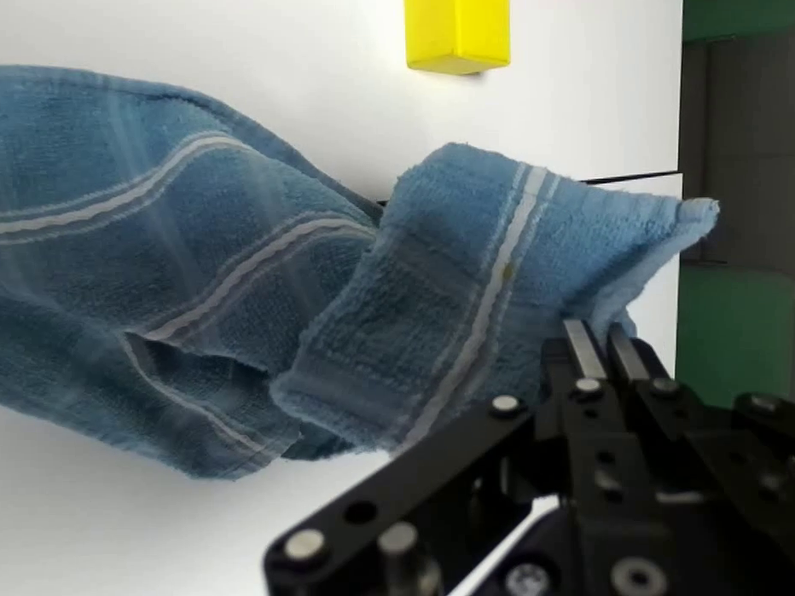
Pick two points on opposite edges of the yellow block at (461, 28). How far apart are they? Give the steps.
Actual size ≈ 6.6 cm
Edges: (404, 28), (509, 28)
Size in the image = 509 - 404 = 105 px
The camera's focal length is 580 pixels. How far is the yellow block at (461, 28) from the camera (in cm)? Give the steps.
Depth = focal length × actual size / size in the image = 580 × 6.6 / 105 = 36.5 cm
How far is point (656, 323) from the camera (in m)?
0.699
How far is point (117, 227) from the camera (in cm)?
19.4
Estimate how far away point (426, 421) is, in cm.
17.1
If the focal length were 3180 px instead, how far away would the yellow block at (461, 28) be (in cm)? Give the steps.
Depth = focal length × actual size / size in the image = 3180 × 6.6 / 105 = 199.9 cm
